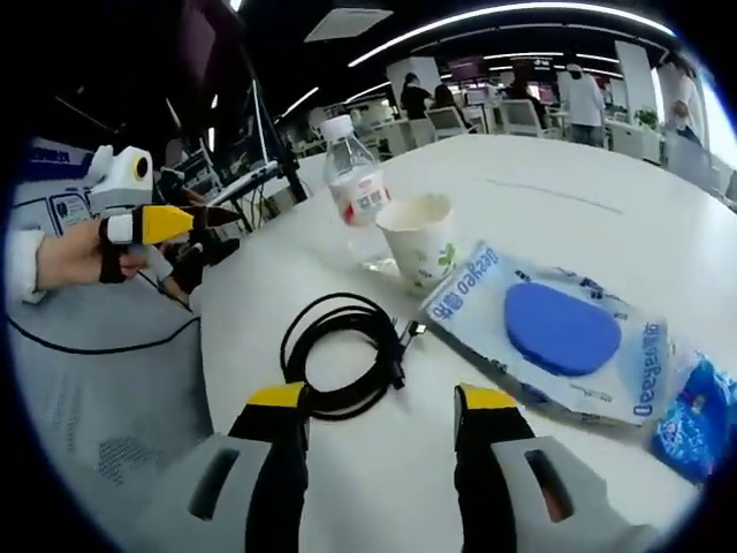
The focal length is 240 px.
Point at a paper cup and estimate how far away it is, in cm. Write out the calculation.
Location: (418, 213)
Endpoints: (394, 254), (452, 226)
Size in pixels = sqrt((452 - 394)^2 + (254 - 226)^2) = 64 px
Physical size ≈ 5.3 cm
Depth = focal length * physical size / size in pixels = 240 * 5.3 / 64 = 19.9 cm
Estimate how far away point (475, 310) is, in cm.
19.0
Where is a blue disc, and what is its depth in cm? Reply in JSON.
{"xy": [561, 333], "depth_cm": 13.9}
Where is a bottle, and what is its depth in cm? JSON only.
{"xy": [354, 181], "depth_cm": 21.9}
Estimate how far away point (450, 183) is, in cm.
45.1
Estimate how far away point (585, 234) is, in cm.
22.2
